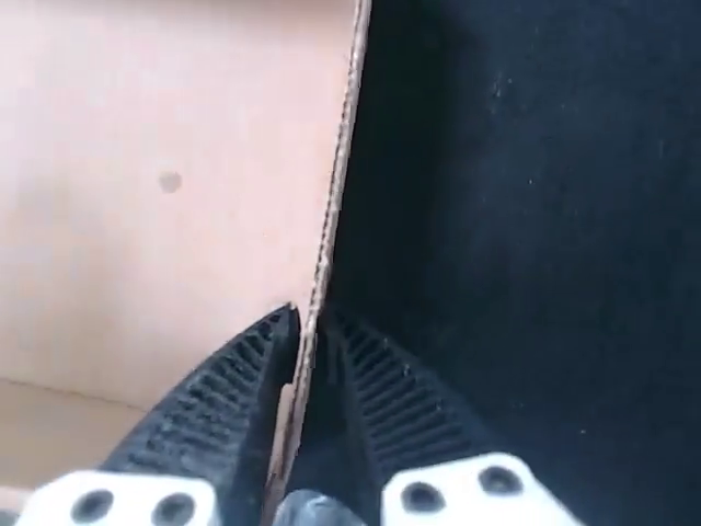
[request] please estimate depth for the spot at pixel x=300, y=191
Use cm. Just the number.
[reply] 14.9
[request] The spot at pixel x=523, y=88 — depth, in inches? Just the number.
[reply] 5.8
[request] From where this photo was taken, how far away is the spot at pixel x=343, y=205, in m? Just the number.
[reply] 0.151
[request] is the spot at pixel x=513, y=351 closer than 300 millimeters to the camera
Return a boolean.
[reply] true
